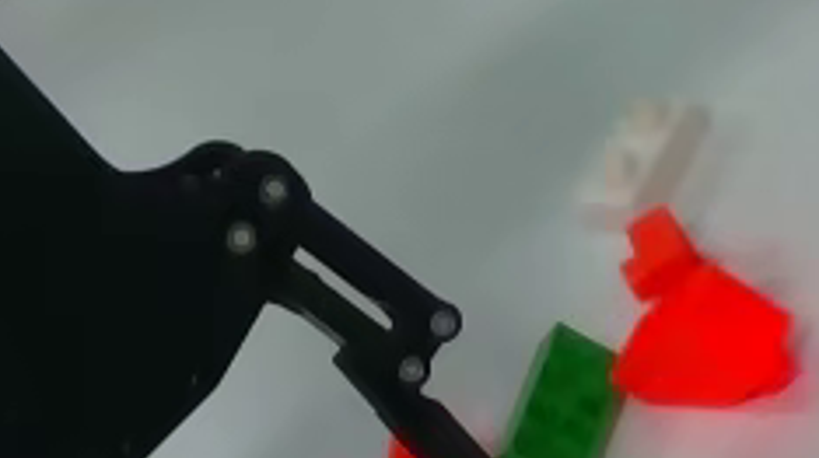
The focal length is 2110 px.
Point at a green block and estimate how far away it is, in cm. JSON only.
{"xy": [561, 410], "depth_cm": 40.2}
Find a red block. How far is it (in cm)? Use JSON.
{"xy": [708, 337], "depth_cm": 39.0}
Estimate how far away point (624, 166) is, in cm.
44.5
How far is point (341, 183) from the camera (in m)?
0.52
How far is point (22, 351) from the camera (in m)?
0.34
